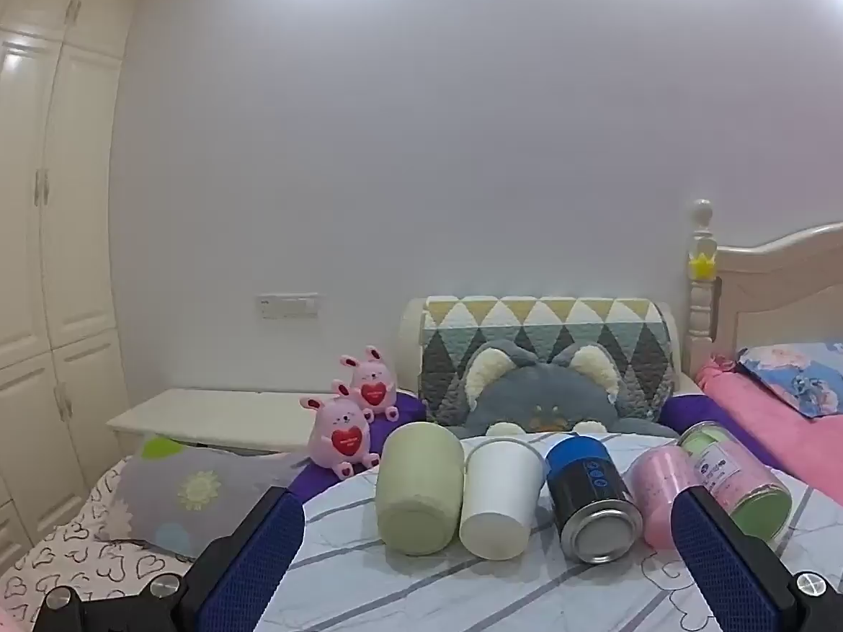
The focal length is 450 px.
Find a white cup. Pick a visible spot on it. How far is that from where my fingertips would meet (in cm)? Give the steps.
Where the fingertips would meet: at (483, 477), depth ≈ 13.1 cm
White cup: at (498, 501), depth ≈ 31.7 cm
Ahead = object depth − fingertip depth = 31.7 − 13.1 = 18.6 cm
Right of the fingertips ≈ 1.1 cm
Down from the fingertips ≈ 6.8 cm
Total distance = √(ahead² + right² + down²) = √(18.6² + 1.1² + 6.8²) = 19.8 cm
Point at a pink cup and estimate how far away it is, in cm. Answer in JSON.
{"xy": [661, 497], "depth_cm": 31.4}
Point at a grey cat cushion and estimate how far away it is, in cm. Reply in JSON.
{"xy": [545, 400], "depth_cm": 97.6}
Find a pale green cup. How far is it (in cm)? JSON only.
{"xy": [419, 501], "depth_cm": 31.7}
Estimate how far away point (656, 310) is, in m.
1.167
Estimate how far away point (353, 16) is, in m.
1.038
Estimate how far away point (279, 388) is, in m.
1.436
